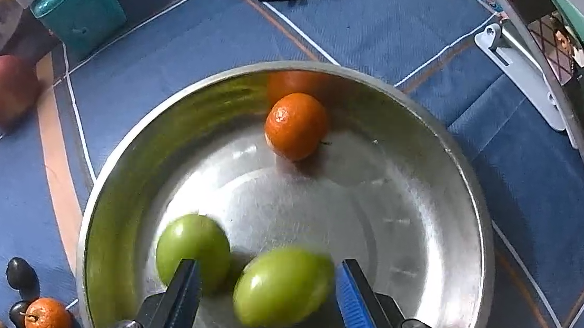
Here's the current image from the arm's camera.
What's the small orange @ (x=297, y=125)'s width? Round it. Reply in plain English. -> The span of the small orange @ (x=297, y=125) from edge to edge is 3 centimetres.
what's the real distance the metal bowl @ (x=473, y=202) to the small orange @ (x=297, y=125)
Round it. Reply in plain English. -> The metal bowl @ (x=473, y=202) and the small orange @ (x=297, y=125) sit about 11 centimetres from each other.
